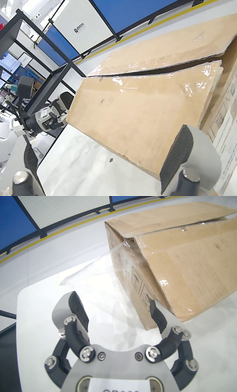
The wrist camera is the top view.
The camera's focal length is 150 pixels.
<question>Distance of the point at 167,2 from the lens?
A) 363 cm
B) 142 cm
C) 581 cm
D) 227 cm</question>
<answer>D</answer>
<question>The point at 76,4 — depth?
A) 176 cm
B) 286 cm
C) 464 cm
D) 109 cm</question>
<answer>B</answer>
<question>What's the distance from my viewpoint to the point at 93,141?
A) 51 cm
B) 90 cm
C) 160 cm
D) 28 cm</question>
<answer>A</answer>
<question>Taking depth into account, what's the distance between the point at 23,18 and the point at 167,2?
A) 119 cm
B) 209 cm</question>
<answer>B</answer>
